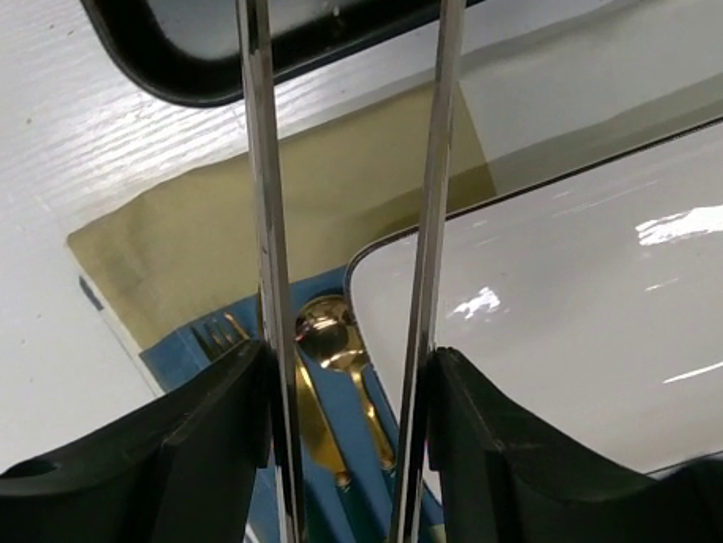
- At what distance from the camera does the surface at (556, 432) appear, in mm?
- approximately 91 millimeters
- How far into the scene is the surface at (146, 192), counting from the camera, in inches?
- approximately 10.5 inches
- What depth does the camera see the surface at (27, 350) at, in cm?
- approximately 30.5 centimeters
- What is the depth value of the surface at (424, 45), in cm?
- approximately 25.1 centimeters
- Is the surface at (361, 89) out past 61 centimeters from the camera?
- no
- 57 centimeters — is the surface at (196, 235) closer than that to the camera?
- yes
